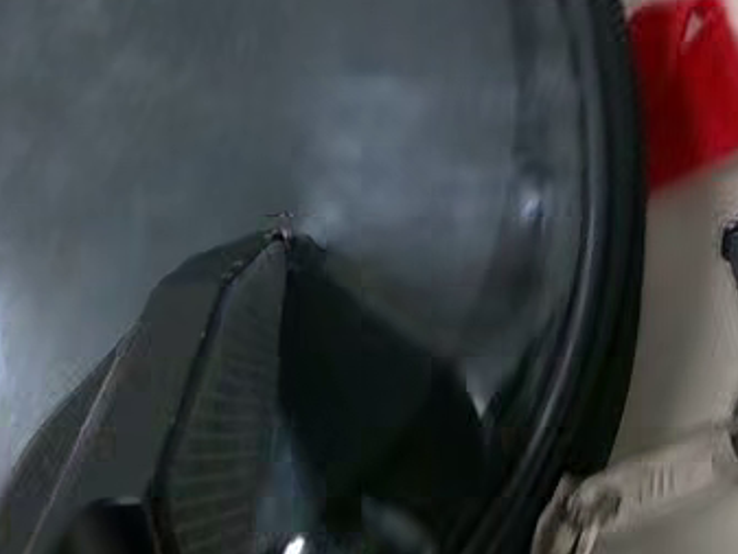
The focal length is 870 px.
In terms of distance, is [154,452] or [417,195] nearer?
[154,452]

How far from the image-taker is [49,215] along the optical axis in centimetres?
11.2

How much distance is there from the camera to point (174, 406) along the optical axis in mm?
70

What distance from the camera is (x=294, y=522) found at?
97 mm

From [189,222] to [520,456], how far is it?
0.049 meters

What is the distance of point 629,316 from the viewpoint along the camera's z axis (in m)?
0.093

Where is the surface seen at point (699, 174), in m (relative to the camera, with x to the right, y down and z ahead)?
(0.045, -0.014, 0.114)

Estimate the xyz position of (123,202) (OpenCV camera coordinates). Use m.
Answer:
(-0.031, -0.010, 0.110)

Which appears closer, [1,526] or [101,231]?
[1,526]

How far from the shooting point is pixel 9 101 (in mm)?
116

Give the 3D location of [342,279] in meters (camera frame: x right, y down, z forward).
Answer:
(-0.003, 0.000, 0.104)

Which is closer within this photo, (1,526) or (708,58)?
(1,526)

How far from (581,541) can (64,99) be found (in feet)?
0.275

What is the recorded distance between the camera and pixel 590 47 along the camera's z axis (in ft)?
0.308

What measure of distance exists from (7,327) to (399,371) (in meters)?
0.049

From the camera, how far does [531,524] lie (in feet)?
0.297

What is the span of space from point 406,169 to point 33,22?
56 millimetres

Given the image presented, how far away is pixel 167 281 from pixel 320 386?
24mm

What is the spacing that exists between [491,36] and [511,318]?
34mm

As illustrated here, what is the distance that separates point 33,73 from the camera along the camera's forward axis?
0.116 meters

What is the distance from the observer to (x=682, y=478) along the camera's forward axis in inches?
4.01
